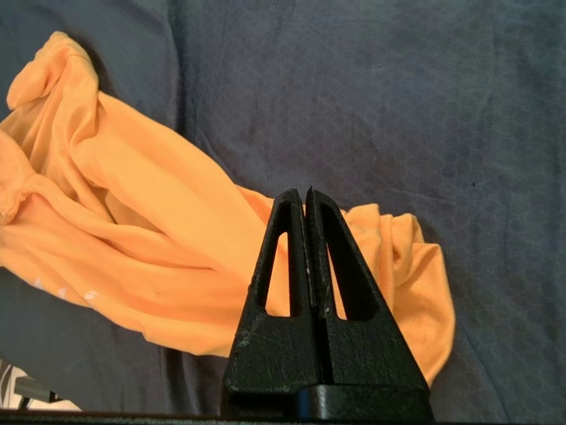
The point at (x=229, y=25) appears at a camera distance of 299mm.
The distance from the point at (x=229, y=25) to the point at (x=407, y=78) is 154mm.
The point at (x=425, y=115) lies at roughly 217mm from the camera.
